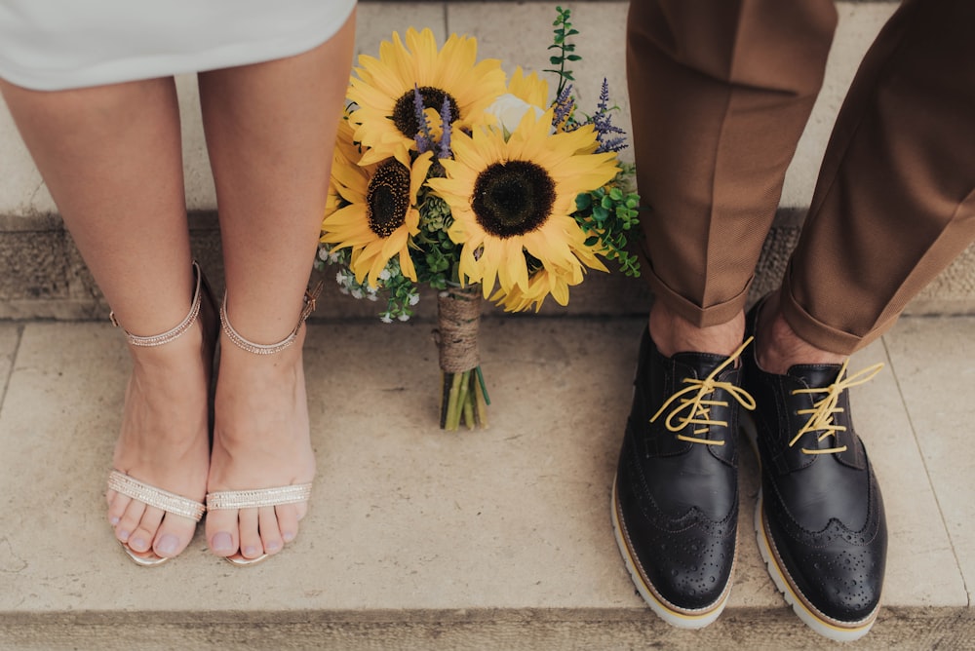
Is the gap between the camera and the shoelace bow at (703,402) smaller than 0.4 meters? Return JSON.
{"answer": false}
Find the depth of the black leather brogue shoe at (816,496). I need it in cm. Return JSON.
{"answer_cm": 97.2}
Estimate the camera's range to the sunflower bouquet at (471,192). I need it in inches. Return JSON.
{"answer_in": 34.4}
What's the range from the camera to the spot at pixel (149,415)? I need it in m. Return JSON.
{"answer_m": 0.986}
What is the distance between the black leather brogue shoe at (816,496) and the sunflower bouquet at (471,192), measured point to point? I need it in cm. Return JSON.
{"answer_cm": 39.4}
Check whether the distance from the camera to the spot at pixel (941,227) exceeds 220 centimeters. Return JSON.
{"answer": false}
